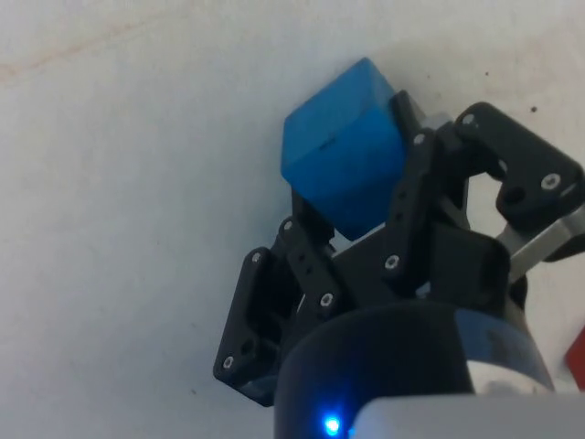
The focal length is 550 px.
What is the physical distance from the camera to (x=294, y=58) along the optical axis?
0.841ft

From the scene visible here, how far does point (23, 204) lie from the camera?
309mm

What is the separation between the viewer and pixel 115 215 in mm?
312

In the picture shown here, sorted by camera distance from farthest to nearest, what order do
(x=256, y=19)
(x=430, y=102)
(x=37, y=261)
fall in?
(x=37, y=261)
(x=430, y=102)
(x=256, y=19)

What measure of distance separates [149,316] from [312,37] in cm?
20.7

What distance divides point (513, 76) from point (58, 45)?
8.25 inches

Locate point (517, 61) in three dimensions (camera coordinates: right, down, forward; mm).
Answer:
(102, -77, 256)

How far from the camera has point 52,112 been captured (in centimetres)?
27.5

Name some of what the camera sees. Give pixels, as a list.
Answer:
- blue cube (343, 170)

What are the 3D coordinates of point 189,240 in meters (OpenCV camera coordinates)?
(-0.061, 0.006, 0.322)

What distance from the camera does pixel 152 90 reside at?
0.875ft

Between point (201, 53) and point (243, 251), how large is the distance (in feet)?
0.39

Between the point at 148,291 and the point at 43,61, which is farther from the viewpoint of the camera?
the point at 148,291

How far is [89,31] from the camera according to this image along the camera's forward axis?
251mm

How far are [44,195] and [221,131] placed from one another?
0.11m

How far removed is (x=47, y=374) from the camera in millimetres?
397

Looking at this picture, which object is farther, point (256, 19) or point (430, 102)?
point (430, 102)

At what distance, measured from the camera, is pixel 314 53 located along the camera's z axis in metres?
0.26
